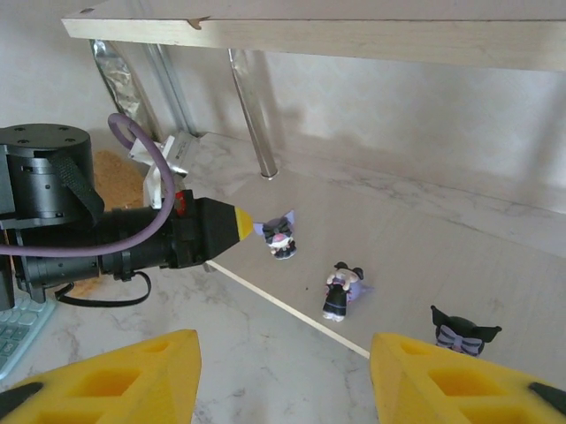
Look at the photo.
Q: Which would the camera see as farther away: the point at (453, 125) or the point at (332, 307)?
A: the point at (453, 125)
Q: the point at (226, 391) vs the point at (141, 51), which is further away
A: the point at (141, 51)
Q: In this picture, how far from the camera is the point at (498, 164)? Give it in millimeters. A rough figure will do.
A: 490 mm
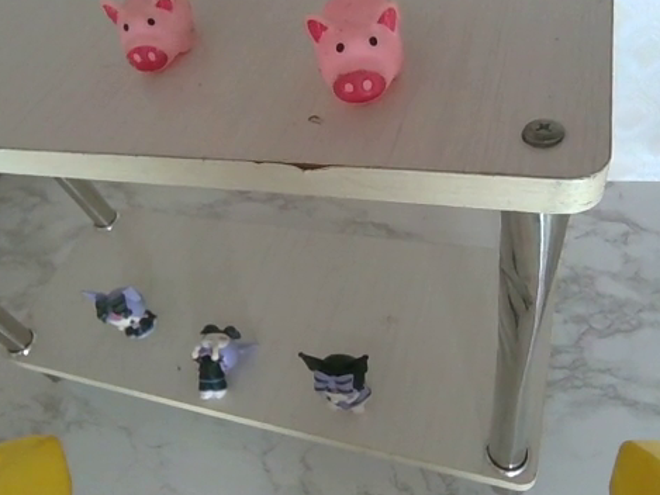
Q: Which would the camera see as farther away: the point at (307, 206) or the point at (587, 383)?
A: the point at (307, 206)
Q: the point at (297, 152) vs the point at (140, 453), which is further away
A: the point at (140, 453)
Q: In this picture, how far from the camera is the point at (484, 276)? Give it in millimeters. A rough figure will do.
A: 477 mm
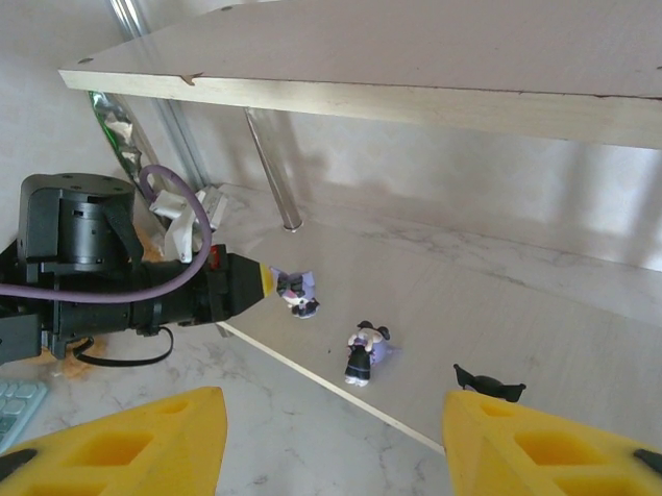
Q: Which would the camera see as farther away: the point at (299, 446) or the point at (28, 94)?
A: the point at (28, 94)
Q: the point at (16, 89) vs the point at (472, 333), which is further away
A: the point at (16, 89)
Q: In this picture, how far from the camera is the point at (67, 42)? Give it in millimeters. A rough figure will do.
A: 646 mm
